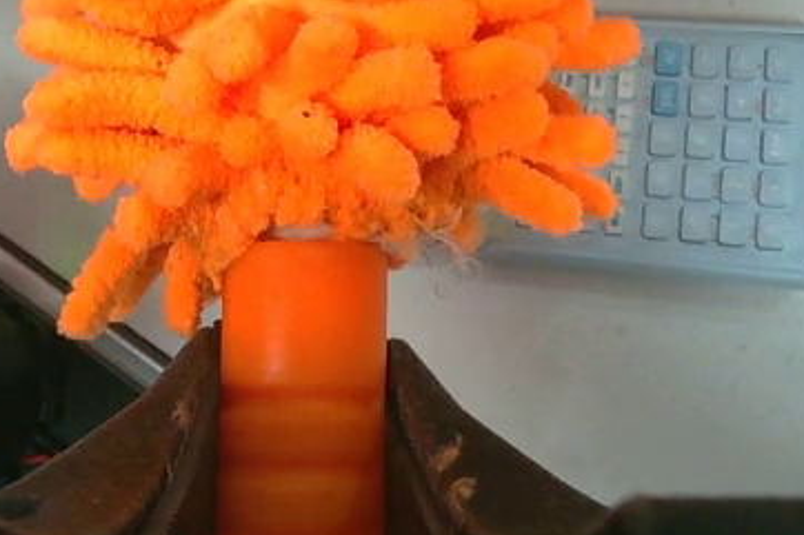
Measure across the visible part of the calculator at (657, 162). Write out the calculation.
True size ~ 8.0 cm
Endpoints: (648, 270), (670, 20)
Apparent size = sqrt((670 - 648)**2 + (270 - 20)**2) = 251 px
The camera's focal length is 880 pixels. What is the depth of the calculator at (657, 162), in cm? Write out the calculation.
Distance from the camera = focal length * true size / apparent size = 880 * 8.0 / 251 = 28.0 cm
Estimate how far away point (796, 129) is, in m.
0.260
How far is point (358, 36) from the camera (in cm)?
11.4
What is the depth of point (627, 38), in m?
0.131
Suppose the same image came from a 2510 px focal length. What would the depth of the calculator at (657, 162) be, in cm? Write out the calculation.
Distance from the camera = focal length * true size / apparent size = 2510 * 8.0 / 251 = 80.0 cm
